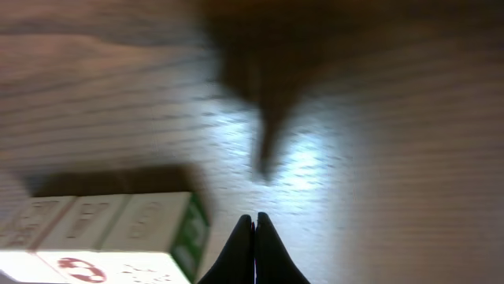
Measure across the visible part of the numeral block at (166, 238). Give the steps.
Physical size: about 4.0 cm
Edge pixels: (106, 238), (206, 238)
Size in pixels = 206 - 106 = 100 px
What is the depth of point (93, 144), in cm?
10.4
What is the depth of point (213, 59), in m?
0.077
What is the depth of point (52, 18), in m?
0.075
